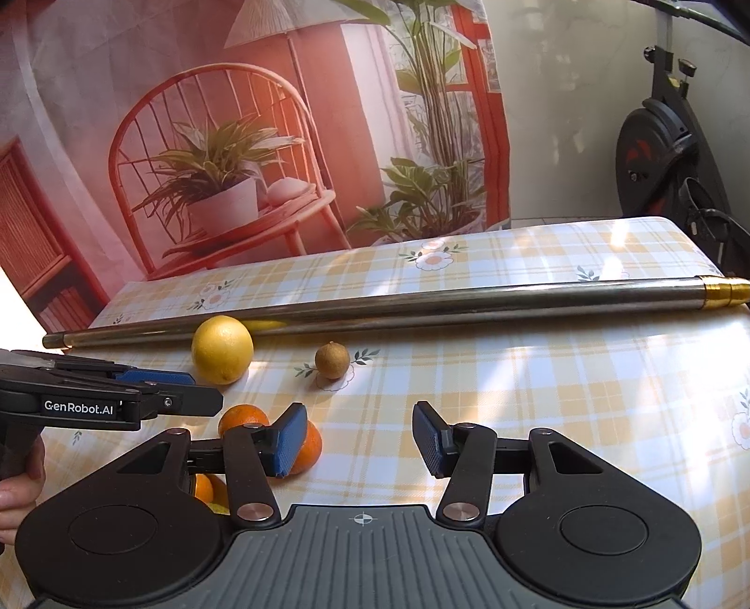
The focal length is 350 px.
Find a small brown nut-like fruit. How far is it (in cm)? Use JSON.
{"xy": [332, 358], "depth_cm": 25.7}
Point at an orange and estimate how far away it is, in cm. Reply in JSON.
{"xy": [305, 464], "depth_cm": 20.5}
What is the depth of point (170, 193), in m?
0.560
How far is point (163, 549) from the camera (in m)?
0.043
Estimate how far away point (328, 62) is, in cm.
52.9
